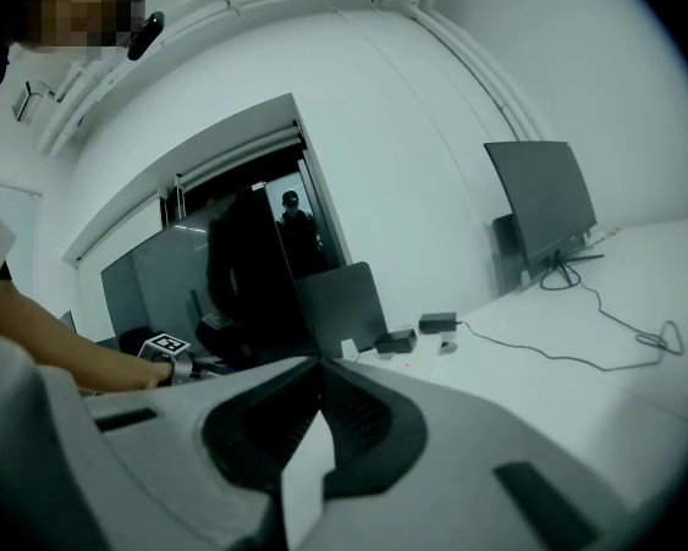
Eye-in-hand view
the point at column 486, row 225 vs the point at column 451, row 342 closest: The point at column 451, row 342.
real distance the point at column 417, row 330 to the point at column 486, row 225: 0.518 m.
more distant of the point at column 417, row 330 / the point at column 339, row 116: The point at column 339, row 116.
